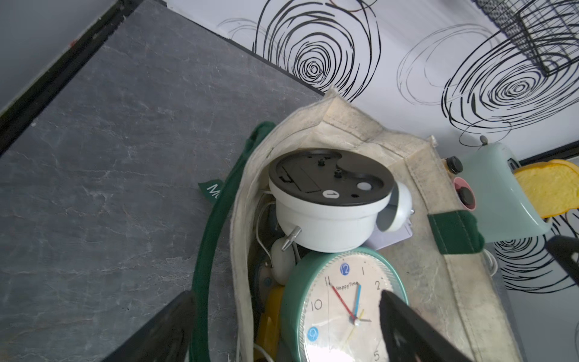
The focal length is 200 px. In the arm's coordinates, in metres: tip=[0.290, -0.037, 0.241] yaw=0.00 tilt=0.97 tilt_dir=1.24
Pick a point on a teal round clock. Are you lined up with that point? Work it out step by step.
Teal round clock: pixel (330, 312)
Going straight down, the gripper lands at: (218, 286)
Gap right in the picture ≈ 0.075 m
Gap up in the picture ≈ -0.016 m
Picture right, in the arm's axes = (cos(yaw), sin(yaw)) = (cos(0.00), sin(0.00)) = (1.000, 0.000)
Picture up, in the arm's axes = (-sin(yaw), cos(yaw)) = (0.000, 1.000)
Move = gap right × picture right + gap up × picture up = 0.075 × (1.000, 0.000) + (-0.016) × (0.000, 1.000) = (0.075, -0.016) m
Target = tip + move = (0.290, -0.037) + (0.075, -0.016) = (0.365, -0.053) m
Length of the move = √(0.075² + (-0.016)²) = 0.077 m
Lined up (within 0.02 m)? 0.077 ≥ 0.02, so no
